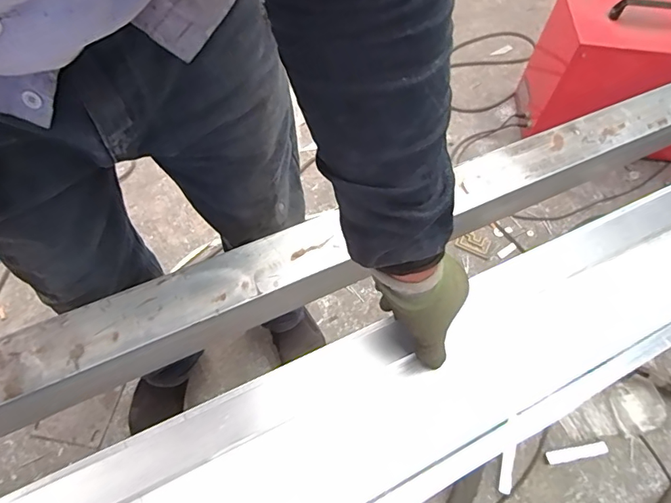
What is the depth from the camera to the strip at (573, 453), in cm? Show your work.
Opposite edges: (546, 459), (607, 447)
Physical size across the line of sight ≈ 12.9 cm
Size in pixels = √((607 - 546)² + (459 - 447)²) = 62 px
Focal length ≈ 470 px
Distance from the camera = focal length · physical size / size in pixels = 470 · 12.9 / 62 = 97.8 cm
